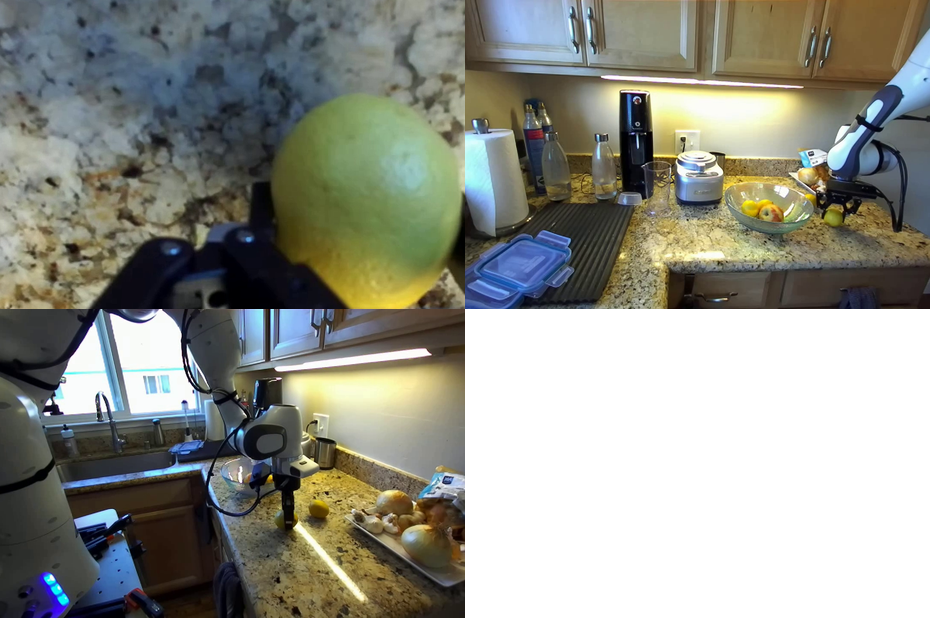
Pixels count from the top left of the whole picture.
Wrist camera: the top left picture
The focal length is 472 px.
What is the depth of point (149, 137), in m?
0.176
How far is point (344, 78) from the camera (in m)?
0.165
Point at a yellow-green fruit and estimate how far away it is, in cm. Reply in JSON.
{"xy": [365, 195], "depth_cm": 12.2}
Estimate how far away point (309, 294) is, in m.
0.093
